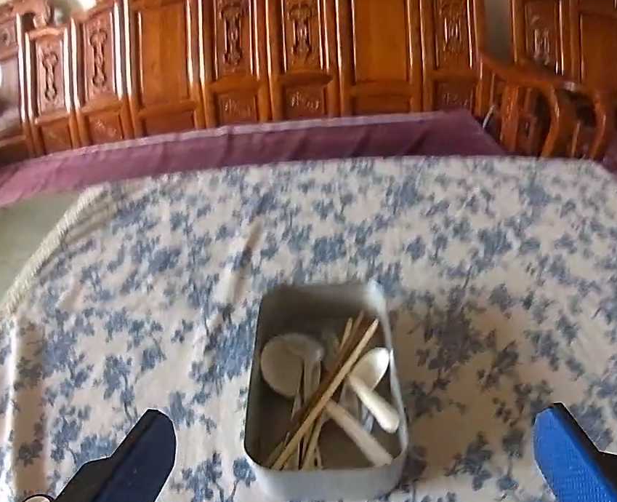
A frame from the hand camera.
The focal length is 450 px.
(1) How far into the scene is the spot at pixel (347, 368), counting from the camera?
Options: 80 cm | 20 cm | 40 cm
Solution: 40 cm
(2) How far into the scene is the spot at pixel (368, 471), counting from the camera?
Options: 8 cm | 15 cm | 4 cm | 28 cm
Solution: 28 cm
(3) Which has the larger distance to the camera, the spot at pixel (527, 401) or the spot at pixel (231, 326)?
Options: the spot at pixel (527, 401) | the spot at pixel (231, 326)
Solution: the spot at pixel (231, 326)
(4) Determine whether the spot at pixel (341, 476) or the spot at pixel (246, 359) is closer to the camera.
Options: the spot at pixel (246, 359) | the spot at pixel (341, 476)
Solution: the spot at pixel (341, 476)
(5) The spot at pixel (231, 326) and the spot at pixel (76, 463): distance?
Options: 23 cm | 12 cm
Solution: 23 cm
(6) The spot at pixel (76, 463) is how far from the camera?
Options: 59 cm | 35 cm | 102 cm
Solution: 35 cm
